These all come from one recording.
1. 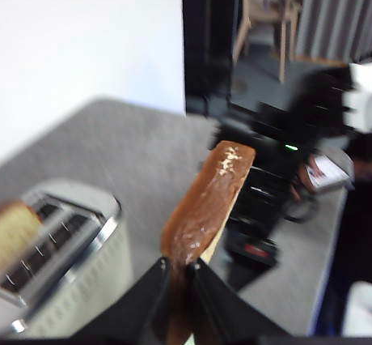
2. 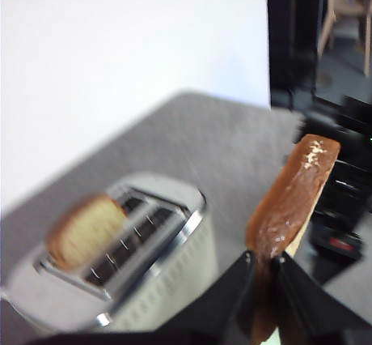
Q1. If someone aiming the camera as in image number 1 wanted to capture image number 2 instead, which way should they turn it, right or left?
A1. left

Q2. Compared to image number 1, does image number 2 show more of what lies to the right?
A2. no

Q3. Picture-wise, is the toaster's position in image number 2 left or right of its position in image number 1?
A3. right

